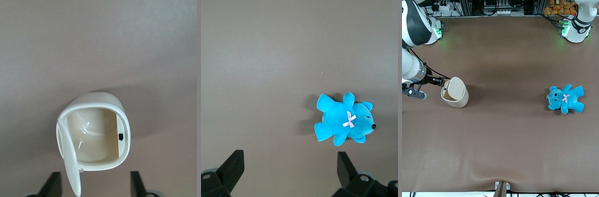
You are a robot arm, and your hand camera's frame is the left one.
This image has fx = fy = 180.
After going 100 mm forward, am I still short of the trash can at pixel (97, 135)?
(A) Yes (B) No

A

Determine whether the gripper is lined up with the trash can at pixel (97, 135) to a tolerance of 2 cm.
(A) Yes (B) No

B

